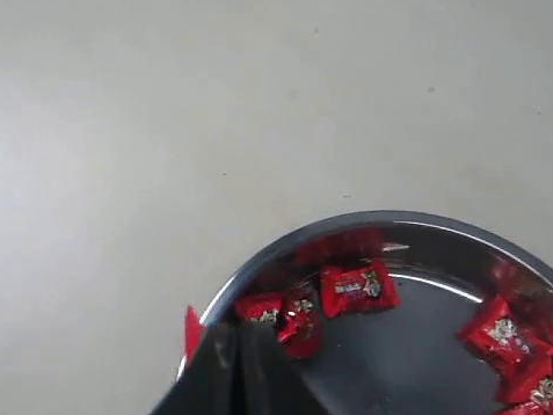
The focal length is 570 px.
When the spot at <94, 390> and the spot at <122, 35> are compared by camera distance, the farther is the spot at <122, 35>.
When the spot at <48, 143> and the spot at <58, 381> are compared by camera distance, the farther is the spot at <48, 143>.
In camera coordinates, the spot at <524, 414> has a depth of 30 cm.
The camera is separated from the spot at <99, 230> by 33 cm.
